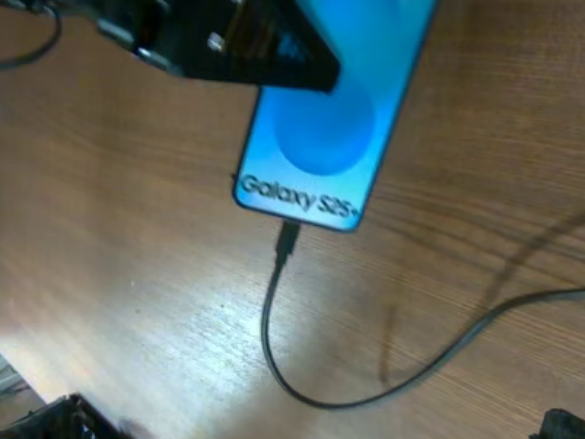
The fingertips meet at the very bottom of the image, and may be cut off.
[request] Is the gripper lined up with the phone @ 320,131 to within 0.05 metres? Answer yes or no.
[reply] yes
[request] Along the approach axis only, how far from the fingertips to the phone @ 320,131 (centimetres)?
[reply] 18.6 centimetres
